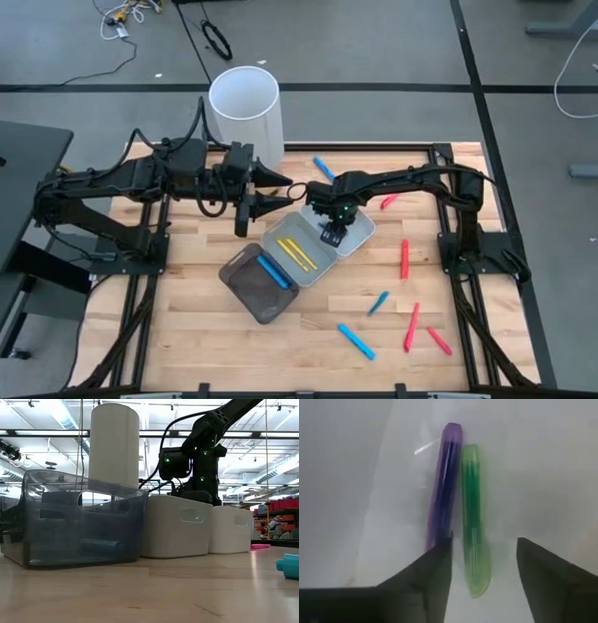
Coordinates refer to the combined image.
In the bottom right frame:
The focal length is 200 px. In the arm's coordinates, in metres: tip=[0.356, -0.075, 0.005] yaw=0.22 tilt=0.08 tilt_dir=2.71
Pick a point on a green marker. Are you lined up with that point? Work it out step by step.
Green marker: at (475, 517)
Spot straight below the gripper: (485, 539)
Gap right in the image: about -0.006 m
Gap up in the image: about 0.015 m
Image right, in the arm's axes = (cos(yaw), sin(yaw)) = (cos(0.22), sin(0.22)) = (0.976, 0.218)
Image up, in the arm's axes = (-sin(yaw), cos(yaw)) = (-0.218, 0.976)
Move = gap right * image right + gap up * image up = -0.006 * (0.976, 0.218) + 0.015 * (-0.218, 0.976) = (-0.009, 0.013) m
Target = tip + move = (0.356, -0.075) + (-0.009, 0.013) = (0.347, -0.062) m
Length of the move = sqrt((-0.009)^2 + 0.013^2) = 0.016 m
Lined up (within 0.02 m)? 0.016 < 0.02, so yes
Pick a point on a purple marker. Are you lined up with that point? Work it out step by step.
Purple marker: at (444, 487)
Spot straight below the gripper: (485, 539)
Gap right in the image: about -0.023 m
Gap up in the image: about 0.032 m
Image right, in the arm's axes = (cos(yaw), sin(yaw)) = (cos(0.22), sin(0.22)) = (0.976, 0.218)
Image up, in the arm's axes = (-sin(yaw), cos(yaw)) = (-0.218, 0.976)
Move = gap right * image right + gap up * image up = -0.023 * (0.976, 0.218) + 0.032 * (-0.218, 0.976) = (-0.029, 0.026) m
Target = tip + move = (0.356, -0.075) + (-0.029, 0.026) = (0.327, -0.049) m
Length of the move = sqrt((-0.029)^2 + 0.026^2) = 0.039 m
Lined up (within 0.02 m)? 0.039 >= 0.02, so no
